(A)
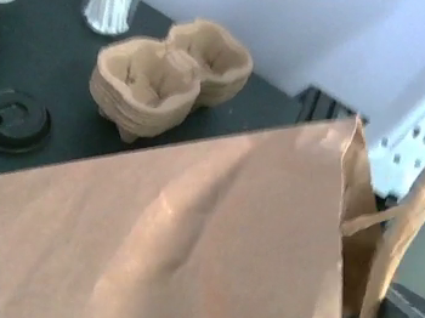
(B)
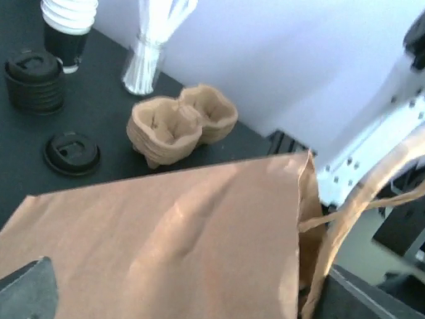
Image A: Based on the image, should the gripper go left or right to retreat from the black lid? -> right
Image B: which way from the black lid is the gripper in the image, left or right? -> right
